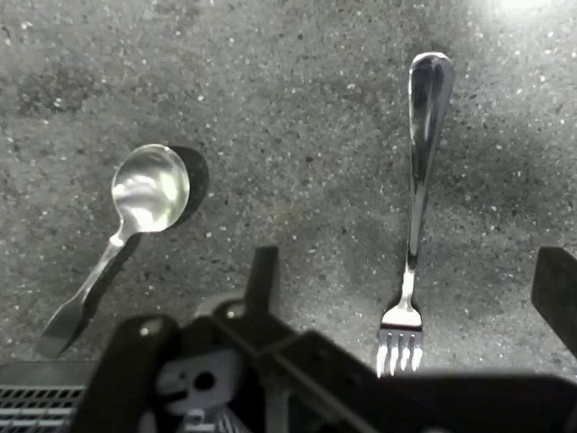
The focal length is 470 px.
Comparing how far the surface at (x=4, y=200) and the fork seen at (x=426, y=127) are from the camera, the farther is the surface at (x=4, y=200).
Of the surface at (x=343, y=395) and the surface at (x=226, y=111), the more remote from the camera is the surface at (x=226, y=111).
From the fork seen at (x=426, y=127) to the surface at (x=226, y=111) it is 0.10 m.
From the viewpoint of this photo, the surface at (x=207, y=41) is 0.23 m away.
The surface at (x=4, y=200) and the surface at (x=186, y=62) are 0.14 m apart.
